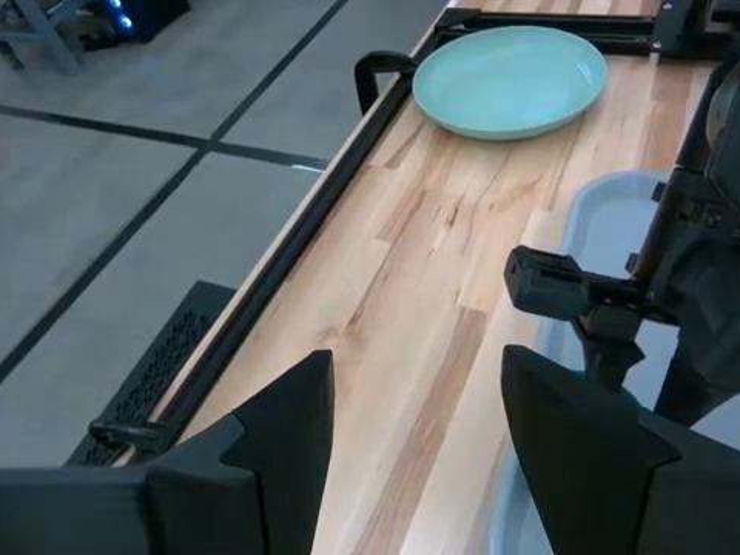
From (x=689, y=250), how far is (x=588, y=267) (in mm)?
267

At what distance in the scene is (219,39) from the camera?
3162 mm

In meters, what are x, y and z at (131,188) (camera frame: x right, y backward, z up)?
(-1.105, -2.314, 0.411)

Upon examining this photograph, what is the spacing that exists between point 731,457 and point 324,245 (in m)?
0.533

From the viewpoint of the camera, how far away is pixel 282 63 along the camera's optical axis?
2.805m

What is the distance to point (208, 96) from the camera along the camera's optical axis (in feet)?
8.973

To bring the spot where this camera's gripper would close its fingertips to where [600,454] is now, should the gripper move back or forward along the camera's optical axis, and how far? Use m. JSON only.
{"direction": "back", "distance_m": 0.042}

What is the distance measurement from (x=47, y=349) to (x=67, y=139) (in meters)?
1.464

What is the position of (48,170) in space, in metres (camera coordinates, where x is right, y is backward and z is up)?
(-1.657, -2.561, 0.552)

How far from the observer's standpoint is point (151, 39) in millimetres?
3359

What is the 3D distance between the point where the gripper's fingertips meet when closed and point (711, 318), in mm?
165

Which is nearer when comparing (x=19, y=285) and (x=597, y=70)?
(x=597, y=70)

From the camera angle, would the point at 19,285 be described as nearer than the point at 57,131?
Yes

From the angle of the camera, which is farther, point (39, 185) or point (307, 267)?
point (39, 185)

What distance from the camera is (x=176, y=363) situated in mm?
860

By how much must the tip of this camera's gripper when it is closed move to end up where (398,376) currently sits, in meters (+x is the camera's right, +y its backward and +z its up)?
(0.016, -0.353, -0.072)

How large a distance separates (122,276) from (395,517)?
1.858 metres

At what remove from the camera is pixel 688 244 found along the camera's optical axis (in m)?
0.235

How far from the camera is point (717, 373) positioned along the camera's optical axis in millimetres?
204

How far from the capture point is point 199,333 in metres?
0.888

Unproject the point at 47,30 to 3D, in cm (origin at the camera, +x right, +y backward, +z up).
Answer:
(-200.0, -307.9, 153.2)

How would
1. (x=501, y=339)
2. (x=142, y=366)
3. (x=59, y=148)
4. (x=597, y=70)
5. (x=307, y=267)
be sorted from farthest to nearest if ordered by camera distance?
(x=59, y=148) → (x=142, y=366) → (x=597, y=70) → (x=307, y=267) → (x=501, y=339)

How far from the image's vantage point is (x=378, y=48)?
271.8 cm

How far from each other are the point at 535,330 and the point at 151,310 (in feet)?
5.400

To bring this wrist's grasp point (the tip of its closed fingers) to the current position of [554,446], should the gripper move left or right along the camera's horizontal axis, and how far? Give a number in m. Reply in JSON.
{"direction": "right", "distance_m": 0.020}

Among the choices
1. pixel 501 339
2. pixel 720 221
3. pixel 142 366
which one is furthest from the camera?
pixel 142 366

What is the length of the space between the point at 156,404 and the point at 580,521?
0.477 metres
